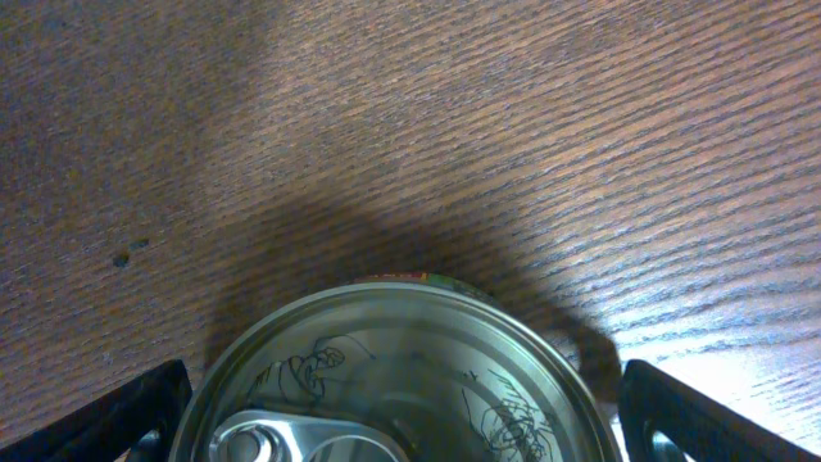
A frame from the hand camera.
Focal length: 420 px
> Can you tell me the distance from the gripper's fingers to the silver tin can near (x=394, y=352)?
approximately 1.0 in
